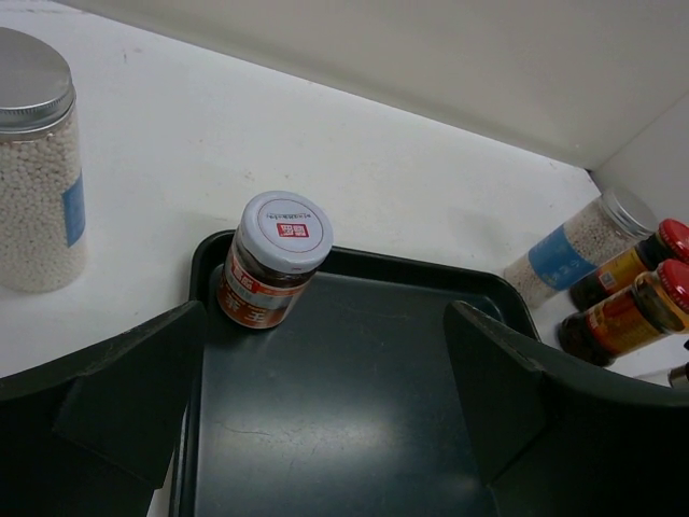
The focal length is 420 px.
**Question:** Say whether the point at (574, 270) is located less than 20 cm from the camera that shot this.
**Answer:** Nope.

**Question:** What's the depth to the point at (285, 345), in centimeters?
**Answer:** About 33.0 cm.

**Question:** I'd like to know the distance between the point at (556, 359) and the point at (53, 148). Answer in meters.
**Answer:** About 0.225 m.

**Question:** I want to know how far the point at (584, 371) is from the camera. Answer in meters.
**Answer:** About 0.082 m.

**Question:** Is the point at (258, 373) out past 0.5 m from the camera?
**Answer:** Nope.

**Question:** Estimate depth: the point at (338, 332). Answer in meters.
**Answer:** About 0.357 m.

